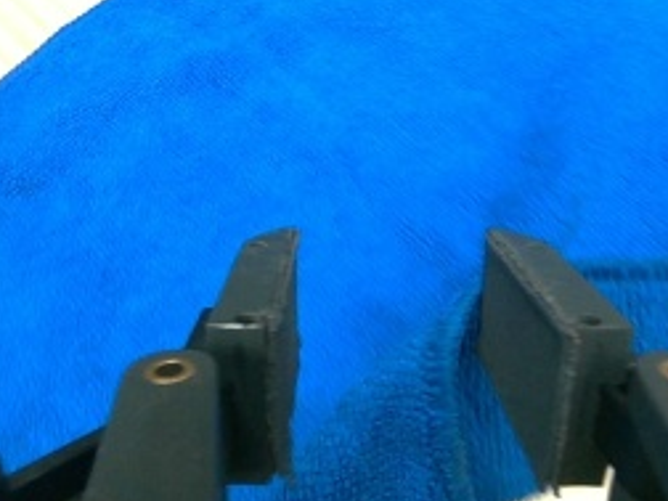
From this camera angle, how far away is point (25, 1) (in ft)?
0.768

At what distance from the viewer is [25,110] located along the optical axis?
0.208 metres

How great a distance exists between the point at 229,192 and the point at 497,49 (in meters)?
0.104

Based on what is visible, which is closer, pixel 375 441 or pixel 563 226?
pixel 375 441

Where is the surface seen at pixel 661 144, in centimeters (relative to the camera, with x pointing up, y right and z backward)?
(3.3, 10.1, -17.5)

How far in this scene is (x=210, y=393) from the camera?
0.065m

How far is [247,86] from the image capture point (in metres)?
0.200

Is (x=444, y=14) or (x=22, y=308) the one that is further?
(x=444, y=14)

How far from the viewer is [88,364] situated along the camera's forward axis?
16.4cm

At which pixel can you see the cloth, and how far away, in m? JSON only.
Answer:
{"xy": [377, 91], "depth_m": 0.194}

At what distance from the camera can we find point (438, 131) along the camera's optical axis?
185mm

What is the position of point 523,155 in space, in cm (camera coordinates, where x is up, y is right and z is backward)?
(3.0, 5.9, -17.8)

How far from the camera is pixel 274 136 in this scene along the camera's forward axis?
0.190 meters

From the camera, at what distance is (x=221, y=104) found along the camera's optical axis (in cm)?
19.8

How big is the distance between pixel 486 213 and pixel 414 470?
0.081m

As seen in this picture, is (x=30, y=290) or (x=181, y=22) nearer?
(x=30, y=290)

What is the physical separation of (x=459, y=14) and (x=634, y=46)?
0.197ft

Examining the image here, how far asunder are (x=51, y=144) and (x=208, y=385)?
16.6 centimetres
